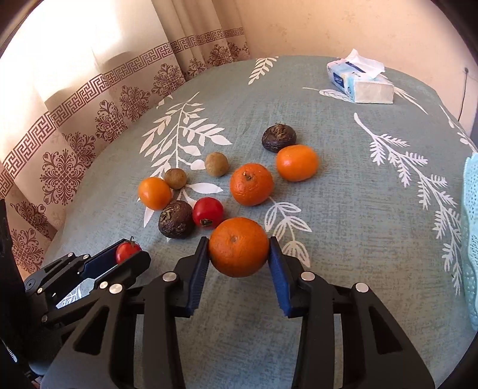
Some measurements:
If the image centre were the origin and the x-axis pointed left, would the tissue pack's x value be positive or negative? negative
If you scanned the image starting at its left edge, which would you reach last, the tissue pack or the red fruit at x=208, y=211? the tissue pack
